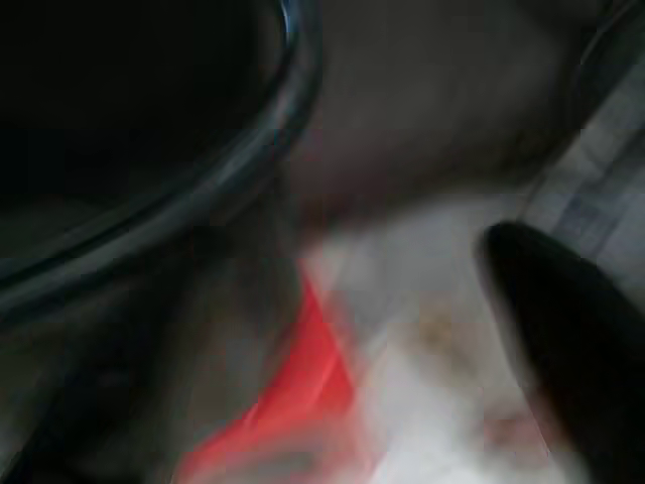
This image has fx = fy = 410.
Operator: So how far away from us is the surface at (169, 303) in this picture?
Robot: I'd estimate 7.1 cm.
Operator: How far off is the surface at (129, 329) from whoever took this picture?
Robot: Its depth is about 6.6 cm.
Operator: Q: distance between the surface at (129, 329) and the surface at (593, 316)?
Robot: 7.4 cm
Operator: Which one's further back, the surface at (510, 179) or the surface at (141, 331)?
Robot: It would be the surface at (510, 179).
